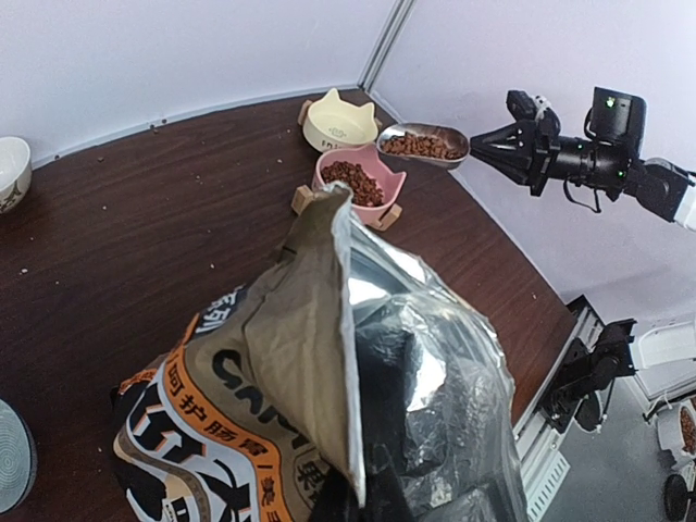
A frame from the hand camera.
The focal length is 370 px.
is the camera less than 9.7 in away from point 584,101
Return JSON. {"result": false}
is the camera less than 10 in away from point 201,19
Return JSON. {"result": false}
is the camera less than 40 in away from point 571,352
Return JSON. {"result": true}
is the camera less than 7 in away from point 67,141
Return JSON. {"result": false}
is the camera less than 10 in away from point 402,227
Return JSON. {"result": false}
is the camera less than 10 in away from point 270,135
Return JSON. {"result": false}
